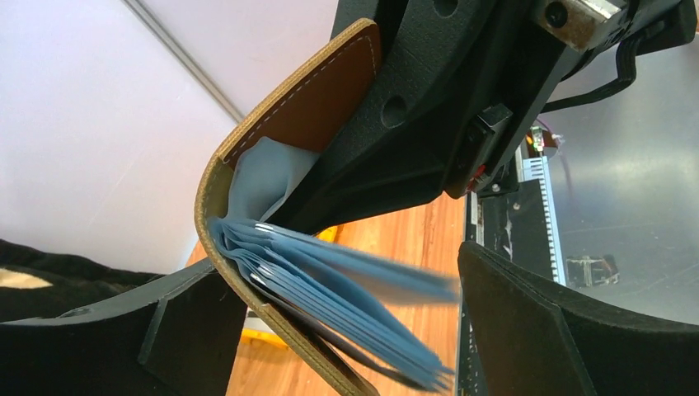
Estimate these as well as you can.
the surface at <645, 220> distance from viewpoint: 48.4 centimeters
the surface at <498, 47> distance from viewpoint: 9.2 centimeters
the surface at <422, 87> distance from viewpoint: 9.6 centimeters
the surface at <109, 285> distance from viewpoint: 63.1 centimeters
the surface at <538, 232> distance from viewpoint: 54.4 centimeters
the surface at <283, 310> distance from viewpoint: 8.5 centimeters
